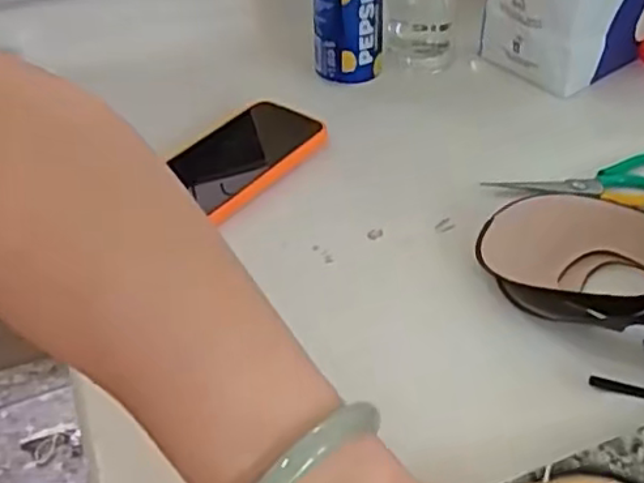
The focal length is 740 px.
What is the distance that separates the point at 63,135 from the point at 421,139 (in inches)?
15.35

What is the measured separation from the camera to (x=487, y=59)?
75.4cm

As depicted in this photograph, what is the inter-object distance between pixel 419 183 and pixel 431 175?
13 mm

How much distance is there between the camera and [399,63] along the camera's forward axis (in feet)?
2.46

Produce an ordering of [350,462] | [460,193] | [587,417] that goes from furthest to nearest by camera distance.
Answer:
[460,193]
[587,417]
[350,462]

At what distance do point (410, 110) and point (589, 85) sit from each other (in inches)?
7.60

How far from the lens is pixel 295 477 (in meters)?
0.24

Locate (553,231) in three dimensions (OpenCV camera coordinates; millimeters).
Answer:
(164, -7, 510)

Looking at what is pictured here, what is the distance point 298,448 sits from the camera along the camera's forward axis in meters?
0.25

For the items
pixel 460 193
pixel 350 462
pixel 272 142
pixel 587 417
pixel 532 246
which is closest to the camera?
pixel 350 462

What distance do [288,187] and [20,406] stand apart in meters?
0.95

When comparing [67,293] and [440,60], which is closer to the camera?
[67,293]

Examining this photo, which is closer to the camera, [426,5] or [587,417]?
[587,417]

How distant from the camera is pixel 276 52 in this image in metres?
0.80

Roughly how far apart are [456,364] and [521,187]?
18.8 centimetres

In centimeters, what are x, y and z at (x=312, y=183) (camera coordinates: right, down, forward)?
(-0.7, -4.7, 58.9)

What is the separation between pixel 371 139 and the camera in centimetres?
63.0

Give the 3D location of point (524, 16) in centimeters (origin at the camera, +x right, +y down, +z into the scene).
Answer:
(19.0, -21.2, 66.2)

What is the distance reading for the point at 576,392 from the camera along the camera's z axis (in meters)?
0.42

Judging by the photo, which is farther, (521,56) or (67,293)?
(521,56)

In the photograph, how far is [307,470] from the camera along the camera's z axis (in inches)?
9.62

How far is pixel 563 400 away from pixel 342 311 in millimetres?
157

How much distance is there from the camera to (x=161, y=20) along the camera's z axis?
783mm
